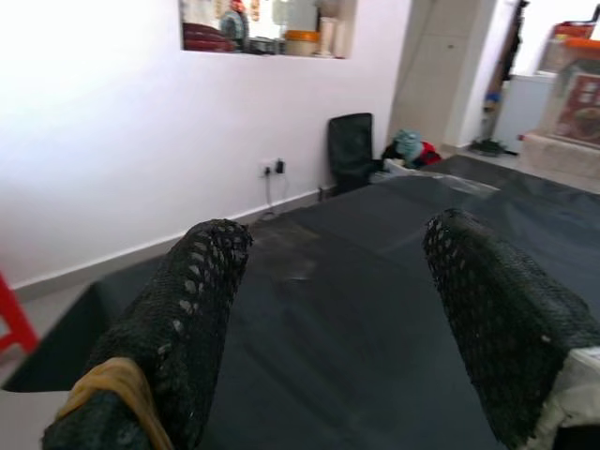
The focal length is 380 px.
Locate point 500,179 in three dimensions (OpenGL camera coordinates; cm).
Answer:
(39.7, 7.8, -77.7)

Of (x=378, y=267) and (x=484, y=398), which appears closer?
(x=484, y=398)

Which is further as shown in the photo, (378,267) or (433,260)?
(378,267)

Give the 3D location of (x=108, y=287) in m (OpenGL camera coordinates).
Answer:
(-0.184, -0.065, -0.357)

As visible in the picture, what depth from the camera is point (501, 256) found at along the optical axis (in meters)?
0.072

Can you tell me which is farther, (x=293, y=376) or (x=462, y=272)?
(x=293, y=376)

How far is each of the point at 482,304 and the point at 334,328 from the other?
27.5cm

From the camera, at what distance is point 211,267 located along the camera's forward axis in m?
0.080

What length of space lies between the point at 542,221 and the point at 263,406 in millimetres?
531

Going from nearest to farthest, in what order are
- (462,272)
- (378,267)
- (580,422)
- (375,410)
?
1. (580,422)
2. (462,272)
3. (375,410)
4. (378,267)

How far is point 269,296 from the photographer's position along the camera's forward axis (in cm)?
36.8

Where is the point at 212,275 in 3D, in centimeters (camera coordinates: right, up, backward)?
(-1.9, -1.2, -7.9)

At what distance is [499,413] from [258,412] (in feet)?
0.718

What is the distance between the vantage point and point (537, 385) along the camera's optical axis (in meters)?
0.060

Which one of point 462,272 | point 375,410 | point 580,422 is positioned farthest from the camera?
point 375,410

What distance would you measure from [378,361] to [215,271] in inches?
10.28

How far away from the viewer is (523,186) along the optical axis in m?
0.754

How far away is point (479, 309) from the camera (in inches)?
2.89

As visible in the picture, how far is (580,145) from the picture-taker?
114.5cm

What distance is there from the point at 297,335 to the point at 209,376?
0.861 ft

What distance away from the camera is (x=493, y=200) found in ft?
2.170

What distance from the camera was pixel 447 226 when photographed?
0.089 metres
